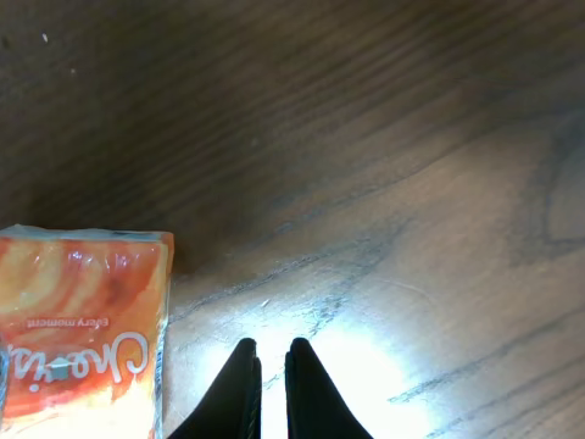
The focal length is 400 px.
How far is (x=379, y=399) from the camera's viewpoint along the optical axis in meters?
0.151

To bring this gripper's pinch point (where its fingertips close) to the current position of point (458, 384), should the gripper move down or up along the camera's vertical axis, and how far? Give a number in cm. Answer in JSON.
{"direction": "down", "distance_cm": 3.0}

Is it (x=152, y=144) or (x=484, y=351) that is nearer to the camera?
(x=152, y=144)

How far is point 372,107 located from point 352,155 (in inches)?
0.71

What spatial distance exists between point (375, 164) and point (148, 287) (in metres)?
0.087

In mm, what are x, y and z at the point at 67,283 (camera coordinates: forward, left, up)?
(103, 60, -17)

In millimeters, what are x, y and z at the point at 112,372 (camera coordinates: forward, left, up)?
(106, 50, -42)

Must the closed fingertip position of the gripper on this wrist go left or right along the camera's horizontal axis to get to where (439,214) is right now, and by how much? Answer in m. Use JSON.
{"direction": "right", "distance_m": 0.059}

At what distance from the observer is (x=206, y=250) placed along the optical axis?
13.8 centimetres

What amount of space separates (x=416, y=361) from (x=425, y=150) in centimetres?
7.9

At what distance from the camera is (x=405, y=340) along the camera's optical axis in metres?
0.150

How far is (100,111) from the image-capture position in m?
0.130

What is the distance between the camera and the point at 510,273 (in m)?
0.153

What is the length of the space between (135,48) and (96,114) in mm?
26

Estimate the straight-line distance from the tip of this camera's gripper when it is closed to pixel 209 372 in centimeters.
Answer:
5.8

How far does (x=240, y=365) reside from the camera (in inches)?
3.00

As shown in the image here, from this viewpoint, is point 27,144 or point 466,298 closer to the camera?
point 27,144

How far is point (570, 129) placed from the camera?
15.1 cm

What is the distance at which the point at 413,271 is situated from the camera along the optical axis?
0.148 meters

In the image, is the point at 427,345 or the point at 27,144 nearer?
the point at 27,144

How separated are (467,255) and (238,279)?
0.281ft

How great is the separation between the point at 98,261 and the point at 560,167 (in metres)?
0.163

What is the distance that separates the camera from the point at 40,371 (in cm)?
10.2

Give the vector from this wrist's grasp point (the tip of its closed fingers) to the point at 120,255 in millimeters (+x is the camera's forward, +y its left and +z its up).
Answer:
(12, 42, 24)

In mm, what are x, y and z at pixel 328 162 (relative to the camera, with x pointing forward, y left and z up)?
(141, -12, 20)
